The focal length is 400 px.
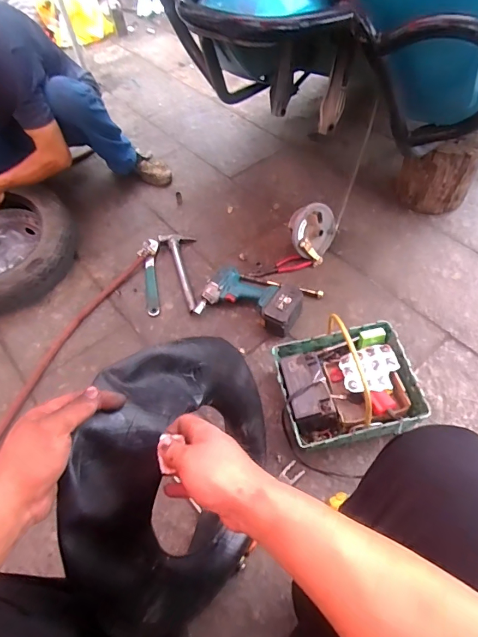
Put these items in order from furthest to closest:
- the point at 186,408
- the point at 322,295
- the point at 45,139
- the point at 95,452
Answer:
the point at 45,139 > the point at 322,295 > the point at 186,408 > the point at 95,452

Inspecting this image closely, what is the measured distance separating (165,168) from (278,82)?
523mm

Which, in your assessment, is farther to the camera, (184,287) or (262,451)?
(184,287)

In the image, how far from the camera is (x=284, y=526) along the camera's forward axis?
0.33 meters

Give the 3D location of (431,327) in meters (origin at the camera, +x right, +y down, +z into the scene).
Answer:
(0.500, 0.023, 1.032)

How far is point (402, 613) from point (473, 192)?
1426 mm

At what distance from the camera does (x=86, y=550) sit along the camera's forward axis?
43.3cm

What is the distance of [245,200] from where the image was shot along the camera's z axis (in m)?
1.38

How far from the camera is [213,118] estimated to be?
1.75 metres

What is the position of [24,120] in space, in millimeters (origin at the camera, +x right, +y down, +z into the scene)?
(-635, -586, 1173)

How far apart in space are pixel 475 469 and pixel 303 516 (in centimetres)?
16.7

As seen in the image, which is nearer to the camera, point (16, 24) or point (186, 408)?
point (186, 408)

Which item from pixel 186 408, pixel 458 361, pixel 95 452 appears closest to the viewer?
pixel 95 452

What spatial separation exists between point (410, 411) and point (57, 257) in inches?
41.08

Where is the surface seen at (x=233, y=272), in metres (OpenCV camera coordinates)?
(-0.016, -0.131, 1.139)

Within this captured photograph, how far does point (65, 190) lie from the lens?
4.494 ft

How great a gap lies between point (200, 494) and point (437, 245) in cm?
112.2

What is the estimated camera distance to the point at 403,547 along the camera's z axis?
31.7cm

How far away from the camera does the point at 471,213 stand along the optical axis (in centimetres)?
128.9

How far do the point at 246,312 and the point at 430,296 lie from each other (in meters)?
0.51

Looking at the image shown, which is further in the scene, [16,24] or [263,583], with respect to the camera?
[16,24]

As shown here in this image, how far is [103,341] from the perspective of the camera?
1.10 m

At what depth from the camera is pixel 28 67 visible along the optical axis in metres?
1.07
